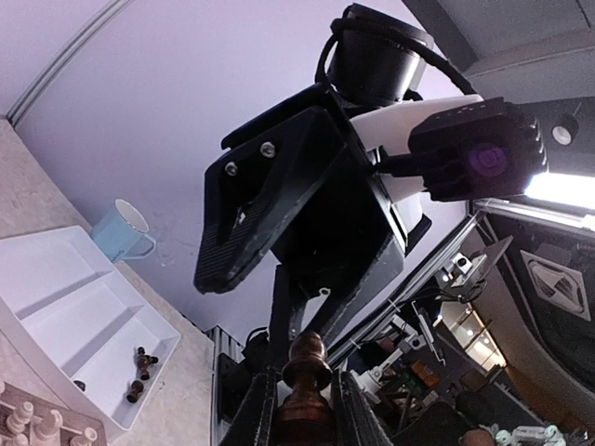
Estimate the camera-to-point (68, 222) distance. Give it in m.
0.520 meters
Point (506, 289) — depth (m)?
3.637 meters
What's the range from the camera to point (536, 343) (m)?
3.526 meters
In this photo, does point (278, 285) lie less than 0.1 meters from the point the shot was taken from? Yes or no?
no
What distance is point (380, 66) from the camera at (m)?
0.180 meters
